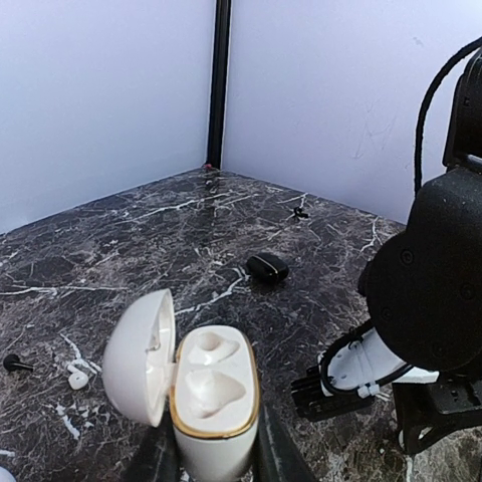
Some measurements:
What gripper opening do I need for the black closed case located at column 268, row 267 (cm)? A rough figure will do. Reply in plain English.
The black closed case located at column 268, row 267: about 6cm.
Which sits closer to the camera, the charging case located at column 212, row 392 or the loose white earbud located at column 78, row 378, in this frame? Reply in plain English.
The charging case is nearer.
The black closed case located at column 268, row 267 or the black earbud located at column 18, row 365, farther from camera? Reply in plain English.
Looks like the black closed case.
